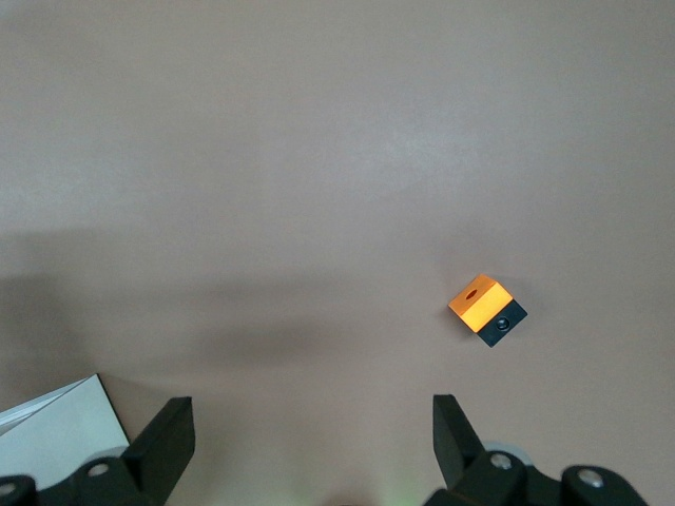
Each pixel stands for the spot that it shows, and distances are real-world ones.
Operator: What is the direct line distance between point (x=222, y=467) and point (x=313, y=429)?
Robot: about 17.3 centimeters
Operator: What's the distance to point (x=470, y=220) from the camera position?
Robot: about 62.4 centimeters
Operator: Checking: how far is point (x=372, y=39) from my camera right now?
Robot: about 59.4 centimeters
